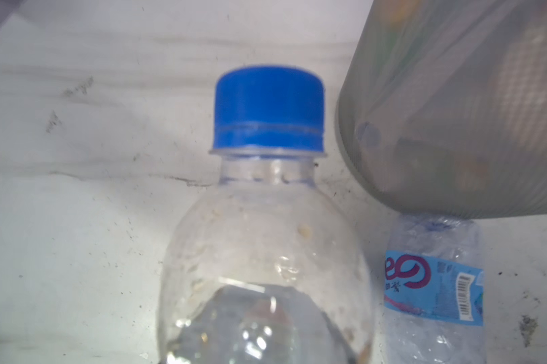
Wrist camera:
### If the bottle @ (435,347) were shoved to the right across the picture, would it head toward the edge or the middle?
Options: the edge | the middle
the edge

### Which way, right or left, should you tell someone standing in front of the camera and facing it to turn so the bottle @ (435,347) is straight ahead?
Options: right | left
left

